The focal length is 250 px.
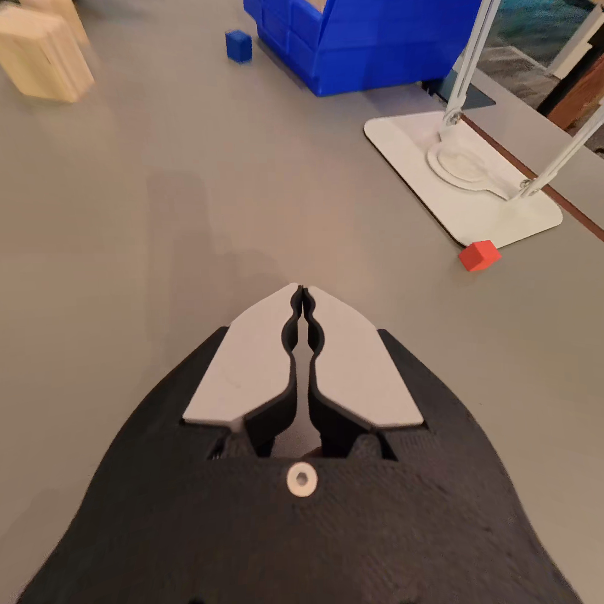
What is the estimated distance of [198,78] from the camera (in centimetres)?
32.7

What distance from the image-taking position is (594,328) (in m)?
0.233

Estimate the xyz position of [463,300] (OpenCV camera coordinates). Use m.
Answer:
(0.144, -0.001, 0.226)

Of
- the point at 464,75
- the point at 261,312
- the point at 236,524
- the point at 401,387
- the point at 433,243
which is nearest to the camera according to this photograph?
the point at 236,524

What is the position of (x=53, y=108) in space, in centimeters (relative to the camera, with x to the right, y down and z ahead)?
(-25.5, -20.0, 26.1)

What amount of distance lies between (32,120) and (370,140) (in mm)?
358

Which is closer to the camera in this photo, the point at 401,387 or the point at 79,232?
the point at 401,387

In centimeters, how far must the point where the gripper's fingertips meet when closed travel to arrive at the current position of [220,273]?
8.8

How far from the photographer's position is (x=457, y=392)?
0.186 metres

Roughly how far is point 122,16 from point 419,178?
1.612ft

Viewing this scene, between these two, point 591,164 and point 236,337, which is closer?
point 236,337

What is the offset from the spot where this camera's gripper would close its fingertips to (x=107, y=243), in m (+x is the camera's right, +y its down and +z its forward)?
(-0.153, -0.038, 0.054)

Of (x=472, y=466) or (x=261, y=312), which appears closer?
(x=472, y=466)

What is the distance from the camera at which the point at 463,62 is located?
0.891 ft

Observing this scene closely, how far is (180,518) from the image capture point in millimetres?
45

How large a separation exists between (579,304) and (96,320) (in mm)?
413

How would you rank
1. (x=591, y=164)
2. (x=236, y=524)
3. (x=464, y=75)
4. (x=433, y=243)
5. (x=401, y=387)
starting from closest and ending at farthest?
(x=236, y=524)
(x=401, y=387)
(x=433, y=243)
(x=464, y=75)
(x=591, y=164)

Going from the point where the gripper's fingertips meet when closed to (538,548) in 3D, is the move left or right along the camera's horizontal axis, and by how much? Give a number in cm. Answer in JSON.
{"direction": "right", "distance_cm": 4.2}

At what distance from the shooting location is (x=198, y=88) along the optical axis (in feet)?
1.035

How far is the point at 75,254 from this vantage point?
19.1 cm

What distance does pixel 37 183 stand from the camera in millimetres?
216

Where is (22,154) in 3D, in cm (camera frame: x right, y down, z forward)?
(-25.0, -13.2, 22.7)

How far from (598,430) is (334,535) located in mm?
266

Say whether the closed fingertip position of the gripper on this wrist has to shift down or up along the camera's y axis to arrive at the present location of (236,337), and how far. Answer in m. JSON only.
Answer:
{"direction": "down", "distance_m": 0.020}

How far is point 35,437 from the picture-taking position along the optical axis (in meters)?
0.139

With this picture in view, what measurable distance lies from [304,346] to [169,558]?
147 mm

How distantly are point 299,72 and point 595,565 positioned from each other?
0.550m
